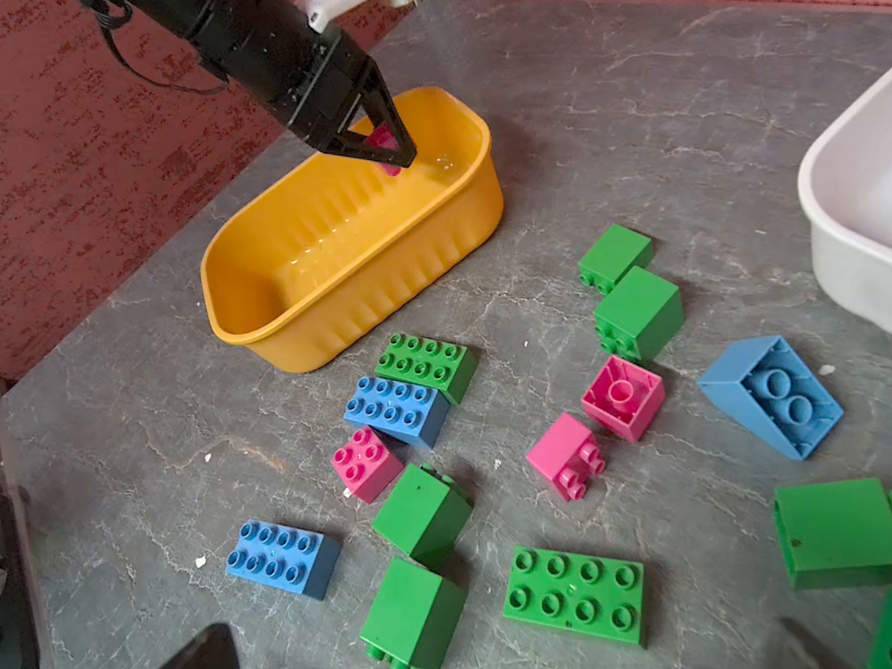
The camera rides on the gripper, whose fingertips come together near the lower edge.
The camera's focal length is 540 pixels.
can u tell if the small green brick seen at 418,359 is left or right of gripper left
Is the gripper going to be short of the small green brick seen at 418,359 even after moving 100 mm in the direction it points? yes
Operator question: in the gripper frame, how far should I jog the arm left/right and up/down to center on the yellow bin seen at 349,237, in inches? left 4.9 in, then down 1.9 in
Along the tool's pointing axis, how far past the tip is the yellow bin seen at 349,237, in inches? 16.8 in
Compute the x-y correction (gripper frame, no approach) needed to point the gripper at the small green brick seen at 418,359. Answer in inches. left 1.8 in, then down 3.2 in
